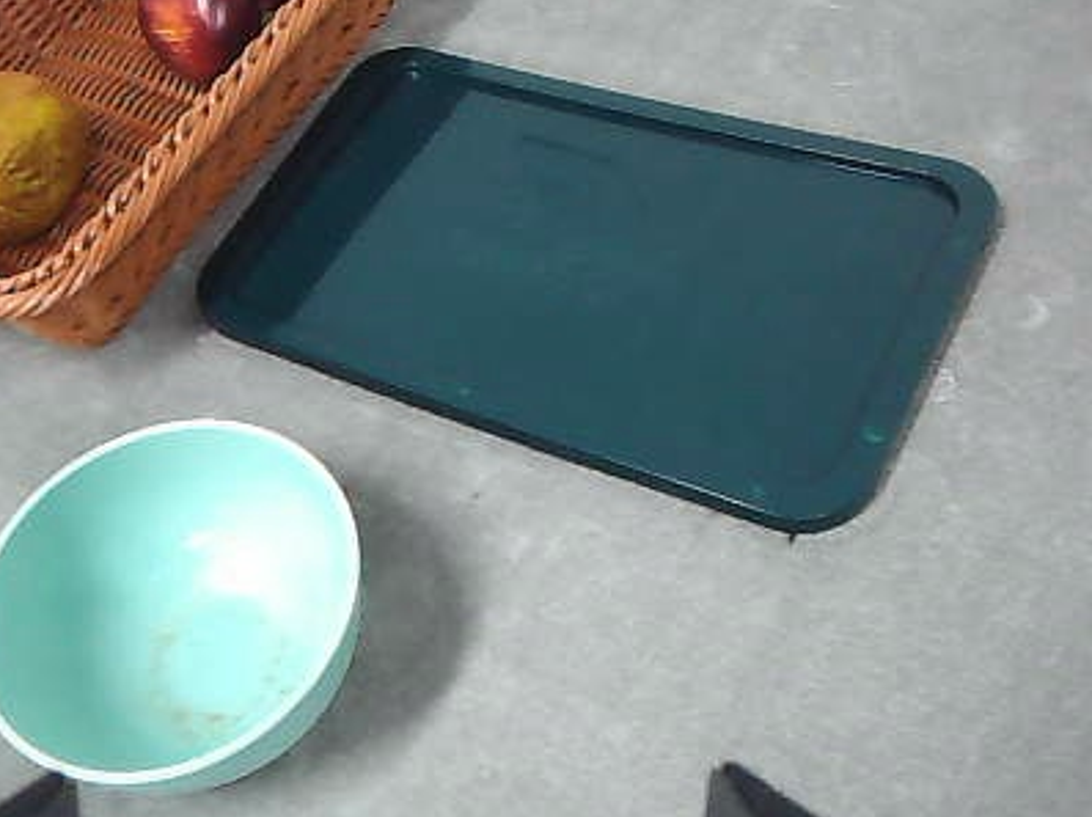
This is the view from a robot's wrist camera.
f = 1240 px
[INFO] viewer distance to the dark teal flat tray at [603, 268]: 457 millimeters
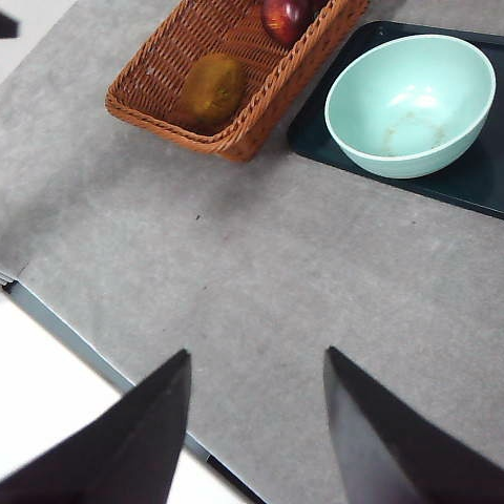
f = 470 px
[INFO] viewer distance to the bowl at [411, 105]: 402 millimeters
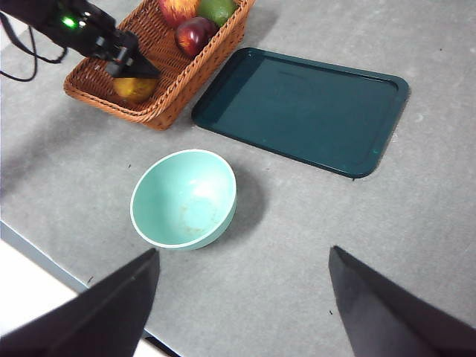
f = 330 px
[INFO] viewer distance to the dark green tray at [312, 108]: 450 millimeters
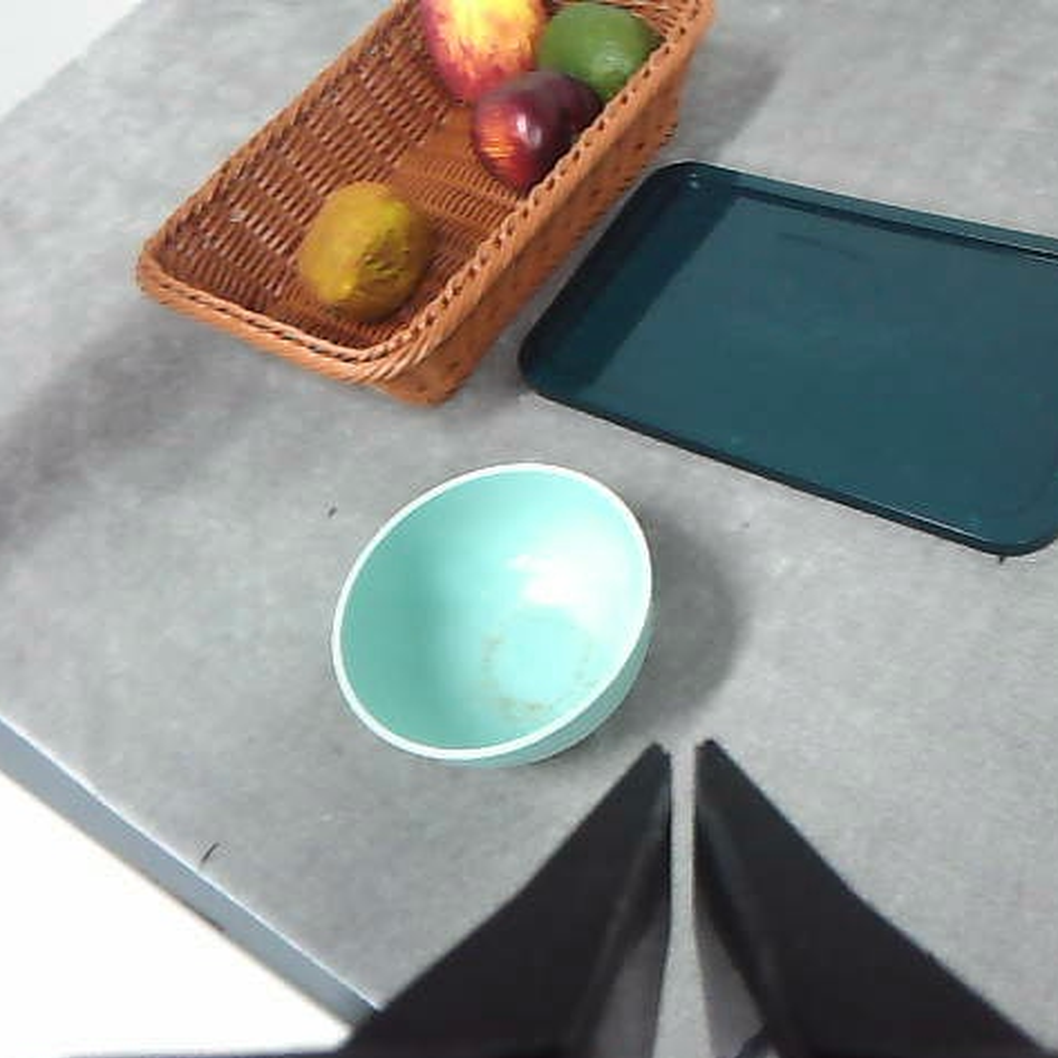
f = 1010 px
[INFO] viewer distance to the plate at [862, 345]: 456 millimeters
